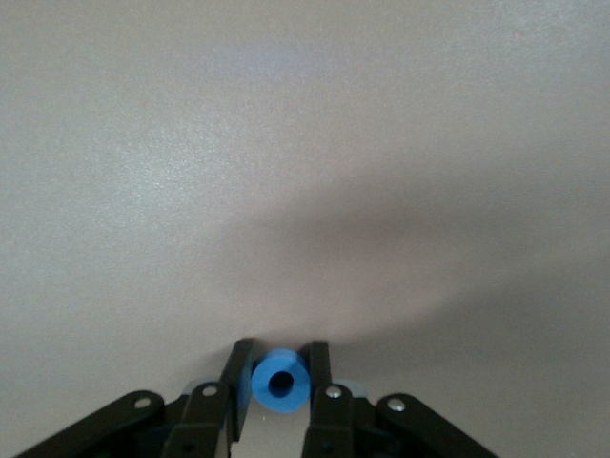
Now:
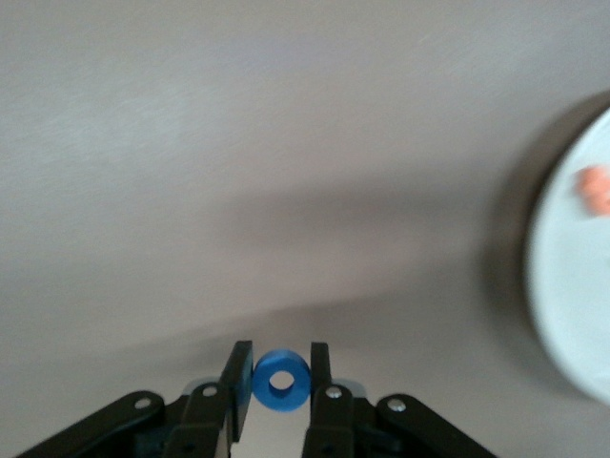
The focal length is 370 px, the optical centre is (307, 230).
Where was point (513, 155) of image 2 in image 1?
out of view
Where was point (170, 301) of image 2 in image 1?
[281, 215]
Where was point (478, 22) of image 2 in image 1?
out of view
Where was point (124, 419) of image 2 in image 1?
on the gripper
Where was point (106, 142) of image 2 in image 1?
[174, 15]
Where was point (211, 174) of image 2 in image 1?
[311, 29]
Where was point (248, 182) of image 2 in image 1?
[362, 31]
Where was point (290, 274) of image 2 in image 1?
[437, 150]
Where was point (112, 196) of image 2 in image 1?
[191, 83]
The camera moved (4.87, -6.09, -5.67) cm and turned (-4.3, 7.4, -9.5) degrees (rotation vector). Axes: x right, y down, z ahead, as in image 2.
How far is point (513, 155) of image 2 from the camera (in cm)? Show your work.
Same point in image 1: out of view, so can't triangulate
Estimated depth ≈ 20.6 cm
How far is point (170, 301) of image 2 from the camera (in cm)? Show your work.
Same point in image 1: (281, 215)
Lens distortion: small
Corrected for the turn = (281, 215) rotated by (4.3, -7.4, 9.5) degrees = (237, 178)
Parallax in y = 178 - 301 = -123 px
Pixels from centre = 178 - 230 = -52 px
Depth = (focal length × move down - pixels from centre × move ahead) / parallax = (370 × (-6.09) - (-52) × (-5.67)) / (-123) = (-2253.3 - 294.84) / (-123) = -2548.14 / (-123) = 20.7 cm
